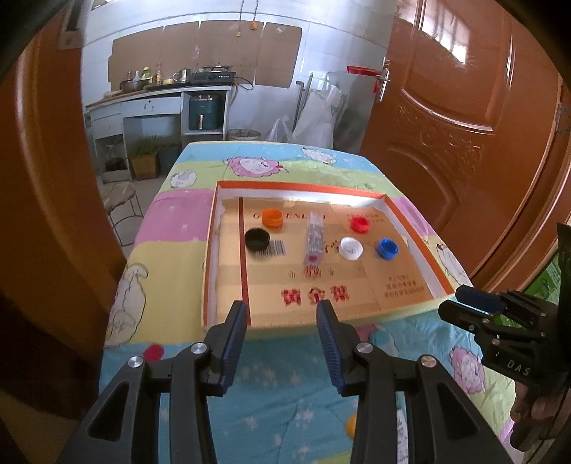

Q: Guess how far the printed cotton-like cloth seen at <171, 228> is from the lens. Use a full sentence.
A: The distance from the camera to the printed cotton-like cloth seen at <171, 228> is 10.4 inches.
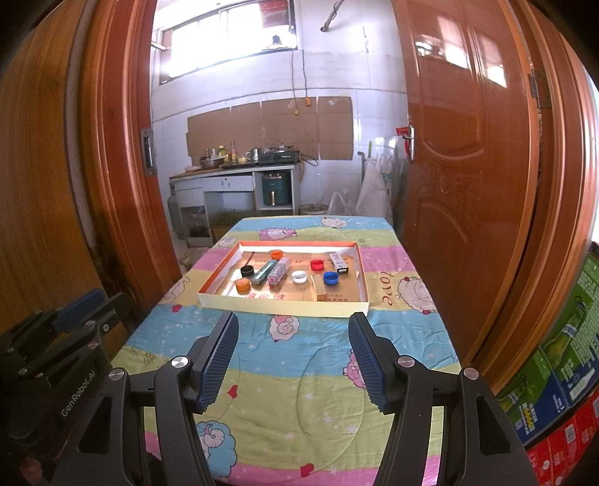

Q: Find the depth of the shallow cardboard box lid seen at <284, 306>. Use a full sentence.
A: The range from the camera to the shallow cardboard box lid seen at <284, 306> is 14.6 inches.
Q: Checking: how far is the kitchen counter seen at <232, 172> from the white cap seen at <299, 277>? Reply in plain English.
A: Straight-line distance, the kitchen counter seen at <232, 172> to the white cap seen at <299, 277>: 63.5 inches.
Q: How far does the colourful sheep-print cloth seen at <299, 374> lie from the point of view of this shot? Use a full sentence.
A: Relative to the camera, the colourful sheep-print cloth seen at <299, 374> sits at a depth of 10.8 inches.
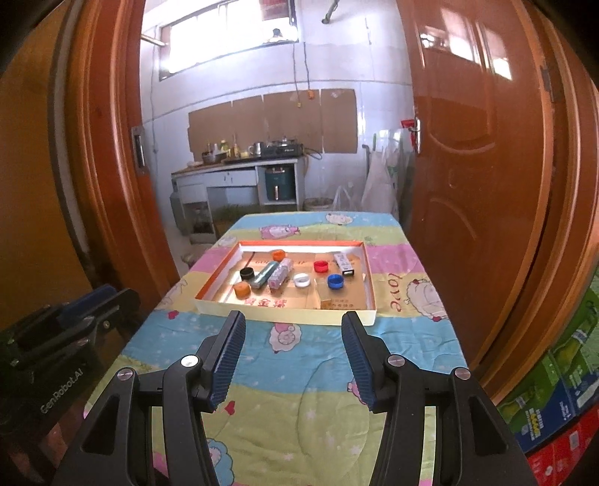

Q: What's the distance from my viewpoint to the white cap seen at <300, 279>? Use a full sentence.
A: The camera is separated from the white cap seen at <300, 279> by 17.2 inches.
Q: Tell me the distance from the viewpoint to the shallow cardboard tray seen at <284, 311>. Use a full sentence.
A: Along the camera's viewing axis, the shallow cardboard tray seen at <284, 311> is 13.4 inches out.
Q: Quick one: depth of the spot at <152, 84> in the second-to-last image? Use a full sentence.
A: From where the picture was taken, the spot at <152, 84> in the second-to-last image is about 75.3 inches away.
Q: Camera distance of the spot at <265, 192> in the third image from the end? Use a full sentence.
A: The spot at <265, 192> in the third image from the end has a depth from the camera of 13.1 inches.
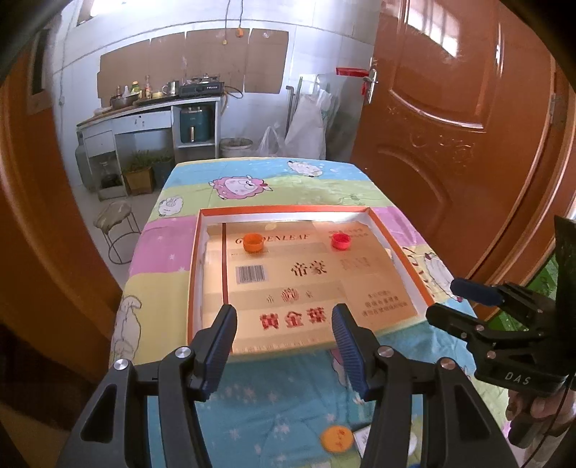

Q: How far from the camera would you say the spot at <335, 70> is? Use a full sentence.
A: The image puts the spot at <335, 70> at a depth of 60.9 inches.
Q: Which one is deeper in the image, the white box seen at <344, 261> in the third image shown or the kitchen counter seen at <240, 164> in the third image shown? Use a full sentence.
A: Seen from the camera, of the kitchen counter seen at <240, 164> in the third image shown and the white box seen at <344, 261> in the third image shown the further one is the kitchen counter.
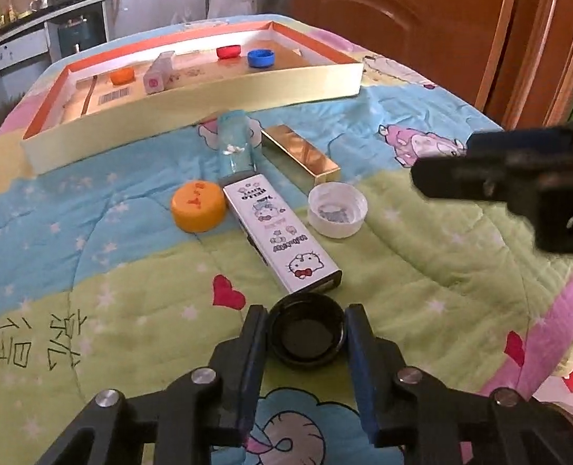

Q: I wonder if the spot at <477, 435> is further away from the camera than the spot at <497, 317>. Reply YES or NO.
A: NO
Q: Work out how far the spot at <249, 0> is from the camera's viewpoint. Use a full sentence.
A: The z-distance from the camera to the spot at <249, 0> is 48.5 inches.
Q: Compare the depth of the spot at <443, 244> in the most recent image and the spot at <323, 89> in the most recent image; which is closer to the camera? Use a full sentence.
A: Weighing the spot at <443, 244> in the most recent image against the spot at <323, 89> in the most recent image for camera distance, the nearer is the spot at <443, 244> in the most recent image.
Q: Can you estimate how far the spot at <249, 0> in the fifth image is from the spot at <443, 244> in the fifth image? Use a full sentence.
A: distance from the spot at <443, 244> in the fifth image to the spot at <249, 0> in the fifth image is roughly 61.5 inches
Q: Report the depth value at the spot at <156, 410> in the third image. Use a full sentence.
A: In camera coordinates, the spot at <156, 410> in the third image has a depth of 8.3 inches.
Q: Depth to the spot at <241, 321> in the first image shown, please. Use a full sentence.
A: Judging by eye, the spot at <241, 321> in the first image shown is 4.0 inches from the camera.
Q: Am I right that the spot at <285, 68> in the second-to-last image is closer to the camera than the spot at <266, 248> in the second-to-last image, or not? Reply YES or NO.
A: NO
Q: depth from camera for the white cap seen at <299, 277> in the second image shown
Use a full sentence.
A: The white cap seen at <299, 277> in the second image shown appears at a camera distance of 18.2 inches.
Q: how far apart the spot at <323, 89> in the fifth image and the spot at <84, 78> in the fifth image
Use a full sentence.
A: The distance separating the spot at <323, 89> in the fifth image and the spot at <84, 78> in the fifth image is roughly 12.8 inches.
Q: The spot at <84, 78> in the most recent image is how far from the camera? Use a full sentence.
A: The z-distance from the camera to the spot at <84, 78> in the most recent image is 13.3 inches.
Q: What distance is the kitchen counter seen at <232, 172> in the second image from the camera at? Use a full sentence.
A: The distance from the camera to the kitchen counter seen at <232, 172> in the second image is 70.6 inches.
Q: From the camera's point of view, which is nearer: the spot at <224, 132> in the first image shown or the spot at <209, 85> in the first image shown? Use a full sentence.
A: Measured from the camera, the closer of the spot at <224, 132> in the first image shown and the spot at <209, 85> in the first image shown is the spot at <209, 85> in the first image shown.
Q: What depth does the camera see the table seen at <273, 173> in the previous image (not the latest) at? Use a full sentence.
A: From the lens, the table seen at <273, 173> in the previous image (not the latest) is about 20.2 inches away.
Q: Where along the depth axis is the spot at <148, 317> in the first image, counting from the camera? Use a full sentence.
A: The camera is separated from the spot at <148, 317> in the first image by 6.9 inches.
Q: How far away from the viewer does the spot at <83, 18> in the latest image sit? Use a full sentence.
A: The camera's distance to the spot at <83, 18> in the latest image comes out to 46.0 inches.
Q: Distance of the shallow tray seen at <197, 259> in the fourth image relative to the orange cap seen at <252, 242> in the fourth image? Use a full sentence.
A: Between the orange cap seen at <252, 242> in the fourth image and the shallow tray seen at <197, 259> in the fourth image, the distance is 3.3 inches.
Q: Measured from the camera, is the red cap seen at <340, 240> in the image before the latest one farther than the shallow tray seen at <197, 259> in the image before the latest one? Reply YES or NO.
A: YES
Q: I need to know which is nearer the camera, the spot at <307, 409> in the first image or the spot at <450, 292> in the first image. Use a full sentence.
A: Of the two, the spot at <307, 409> in the first image and the spot at <450, 292> in the first image, the one nearest the camera is the spot at <307, 409> in the first image.
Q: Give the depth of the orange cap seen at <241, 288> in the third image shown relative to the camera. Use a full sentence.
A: Along the camera's viewing axis, the orange cap seen at <241, 288> in the third image shown is 16.6 inches out.
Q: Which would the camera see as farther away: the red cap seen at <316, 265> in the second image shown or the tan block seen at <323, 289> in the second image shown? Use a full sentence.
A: In terms of distance to the camera, between the red cap seen at <316, 265> in the second image shown and the tan block seen at <323, 289> in the second image shown the larger belongs to the red cap.
